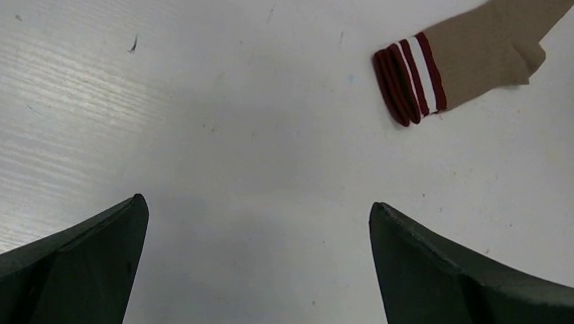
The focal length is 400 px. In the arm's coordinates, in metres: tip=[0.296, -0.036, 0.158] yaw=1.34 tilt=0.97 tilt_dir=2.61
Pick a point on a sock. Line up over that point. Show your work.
Sock: pixel (483, 48)
Where the gripper would land: (186, 190)
Gap right in the image ~ 0.279 m
Gap up in the image ~ 0.134 m
Image right, in the arm's axes = (cos(yaw), sin(yaw)) = (cos(1.34), sin(1.34)) = (0.229, 0.973)
Image up, in the arm's axes = (-sin(yaw), cos(yaw)) = (-0.973, 0.229)
Move = gap right * image right + gap up * image up = 0.279 * (0.229, 0.973) + 0.134 * (-0.973, 0.229) = (-0.066, 0.302) m
Goal = tip + move = (0.296, -0.036) + (-0.066, 0.302) = (0.230, 0.266) m
Length of the move = sqrt((-0.066)**2 + 0.302**2) = 0.309 m
Lined up before moving (within 0.02 m)? 0.309 >= 0.02, so no
